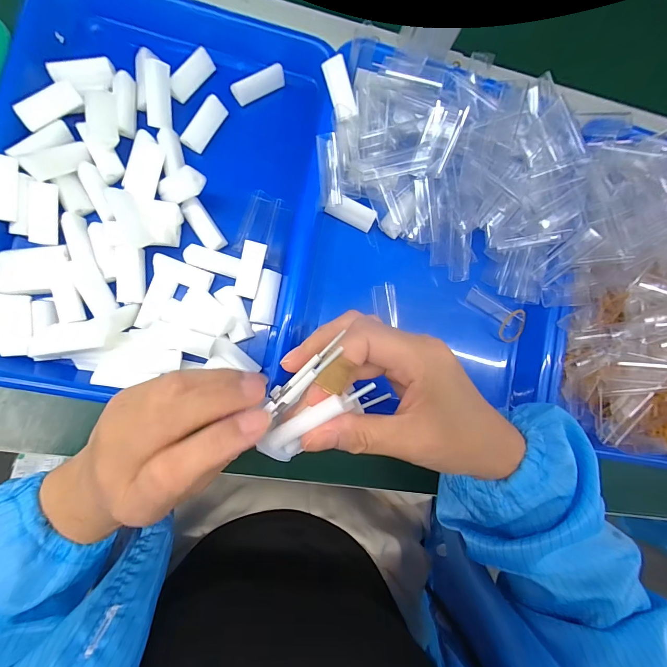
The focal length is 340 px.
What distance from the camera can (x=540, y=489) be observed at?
19.3cm

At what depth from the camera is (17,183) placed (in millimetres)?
250

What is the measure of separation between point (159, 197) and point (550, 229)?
333mm

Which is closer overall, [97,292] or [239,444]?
[239,444]

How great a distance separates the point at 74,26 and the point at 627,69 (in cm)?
169.5

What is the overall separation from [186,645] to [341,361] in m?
0.182

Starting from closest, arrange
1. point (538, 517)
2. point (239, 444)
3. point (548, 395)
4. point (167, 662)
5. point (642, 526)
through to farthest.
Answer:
point (239, 444), point (167, 662), point (538, 517), point (548, 395), point (642, 526)

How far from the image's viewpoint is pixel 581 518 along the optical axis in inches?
7.38

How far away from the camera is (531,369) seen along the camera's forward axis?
31.7cm

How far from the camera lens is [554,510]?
0.202m

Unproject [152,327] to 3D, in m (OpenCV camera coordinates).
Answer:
(-0.143, -0.005, 0.264)

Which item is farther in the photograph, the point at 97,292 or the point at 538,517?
the point at 97,292

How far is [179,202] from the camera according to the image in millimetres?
273

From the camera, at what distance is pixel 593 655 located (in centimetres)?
20.1

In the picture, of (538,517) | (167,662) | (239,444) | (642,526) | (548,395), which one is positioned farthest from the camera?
(642,526)

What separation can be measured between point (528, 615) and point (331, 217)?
34.2 centimetres

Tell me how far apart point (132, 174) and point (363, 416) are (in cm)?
26.6

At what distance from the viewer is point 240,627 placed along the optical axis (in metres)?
0.204

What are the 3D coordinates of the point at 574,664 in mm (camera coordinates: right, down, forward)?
(147, 202, 204)

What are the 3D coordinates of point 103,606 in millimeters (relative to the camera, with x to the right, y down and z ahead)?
(-125, 148, 181)

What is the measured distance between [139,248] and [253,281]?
92 millimetres

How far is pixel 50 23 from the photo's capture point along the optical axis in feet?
0.883

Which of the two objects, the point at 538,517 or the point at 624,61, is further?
the point at 624,61
